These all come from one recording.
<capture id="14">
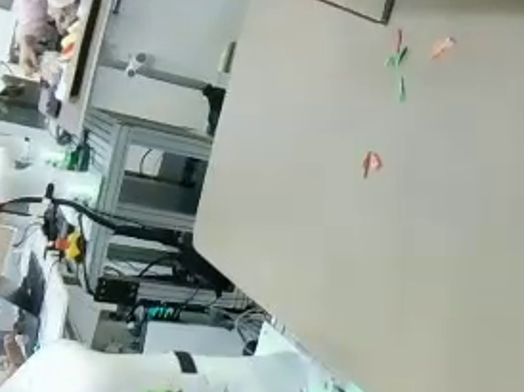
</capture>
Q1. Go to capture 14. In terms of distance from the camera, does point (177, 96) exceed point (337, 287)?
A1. yep

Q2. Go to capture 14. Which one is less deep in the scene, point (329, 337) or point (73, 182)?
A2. point (329, 337)

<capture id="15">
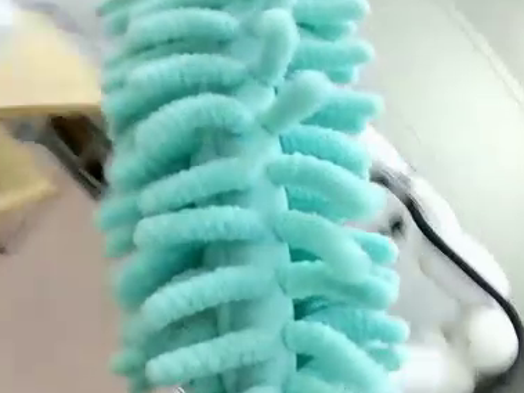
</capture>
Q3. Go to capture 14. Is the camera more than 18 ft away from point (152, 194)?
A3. nope

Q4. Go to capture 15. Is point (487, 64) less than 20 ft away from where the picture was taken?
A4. yep

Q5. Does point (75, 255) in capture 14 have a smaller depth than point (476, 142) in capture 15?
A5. yep

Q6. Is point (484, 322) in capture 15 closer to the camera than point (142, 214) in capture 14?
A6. yep

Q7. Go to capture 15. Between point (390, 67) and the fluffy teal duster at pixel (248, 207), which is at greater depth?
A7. point (390, 67)

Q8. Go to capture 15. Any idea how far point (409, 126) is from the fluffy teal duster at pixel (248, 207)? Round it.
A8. around 13 ft

